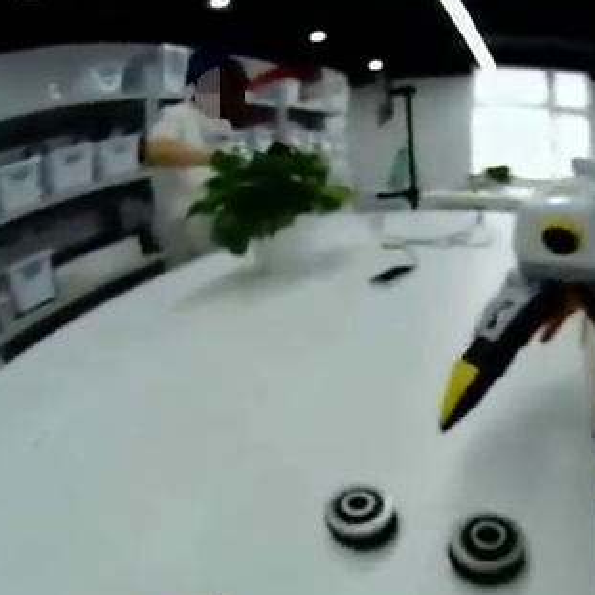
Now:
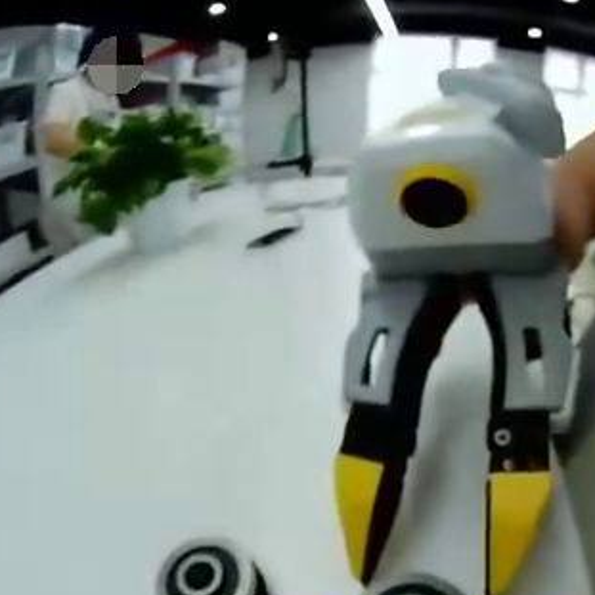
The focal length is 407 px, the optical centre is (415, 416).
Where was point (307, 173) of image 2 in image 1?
[414, 205]
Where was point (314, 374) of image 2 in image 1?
[434, 390]
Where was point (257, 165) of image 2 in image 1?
[366, 194]
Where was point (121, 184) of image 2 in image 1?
[254, 213]
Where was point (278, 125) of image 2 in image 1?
[386, 157]
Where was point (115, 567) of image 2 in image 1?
[284, 502]
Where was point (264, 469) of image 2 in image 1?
[399, 450]
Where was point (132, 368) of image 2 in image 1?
[285, 372]
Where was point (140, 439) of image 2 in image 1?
[300, 423]
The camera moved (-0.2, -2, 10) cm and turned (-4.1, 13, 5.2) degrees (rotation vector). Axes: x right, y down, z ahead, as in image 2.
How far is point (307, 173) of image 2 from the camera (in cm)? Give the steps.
In image 1: (414, 205)
Lens distortion: too large to triangulate
Estimated depth ≈ 177.4 cm
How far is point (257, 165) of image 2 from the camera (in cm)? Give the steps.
In image 1: (366, 194)
Lens distortion: too large to triangulate
Estimated depth ≈ 384.3 cm
